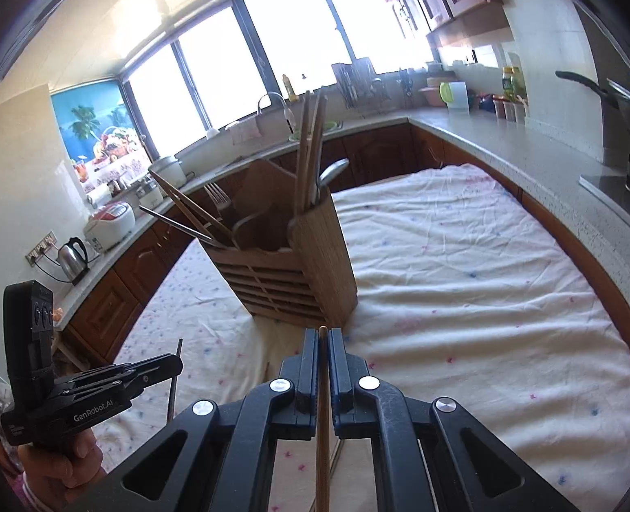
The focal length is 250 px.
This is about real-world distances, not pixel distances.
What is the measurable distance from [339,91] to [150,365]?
1642mm

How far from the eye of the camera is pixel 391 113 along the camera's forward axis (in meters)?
1.225

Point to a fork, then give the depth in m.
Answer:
(216, 196), 0.291 m

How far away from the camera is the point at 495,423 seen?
12.1cm

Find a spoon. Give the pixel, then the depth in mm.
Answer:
[333,172], 207 mm

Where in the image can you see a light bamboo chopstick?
[322, 418]

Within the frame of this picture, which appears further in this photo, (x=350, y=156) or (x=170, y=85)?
(x=170, y=85)

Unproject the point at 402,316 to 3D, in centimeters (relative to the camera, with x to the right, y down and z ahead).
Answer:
(9.1, 6.2, 24.5)

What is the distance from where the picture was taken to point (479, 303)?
21.7 centimetres

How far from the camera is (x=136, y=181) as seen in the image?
5.237ft

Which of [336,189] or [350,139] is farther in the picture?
[336,189]

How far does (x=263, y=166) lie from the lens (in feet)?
0.785

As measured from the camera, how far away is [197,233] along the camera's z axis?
0.821ft

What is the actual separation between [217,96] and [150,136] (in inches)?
31.28

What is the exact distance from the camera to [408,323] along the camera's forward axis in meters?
0.235

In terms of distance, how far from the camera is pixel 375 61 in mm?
1376

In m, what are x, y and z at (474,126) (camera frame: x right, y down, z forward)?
(0.507, -0.425, 0.607)

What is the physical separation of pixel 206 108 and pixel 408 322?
2.247 metres

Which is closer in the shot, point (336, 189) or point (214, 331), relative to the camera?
point (214, 331)

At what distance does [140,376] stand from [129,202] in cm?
189.8
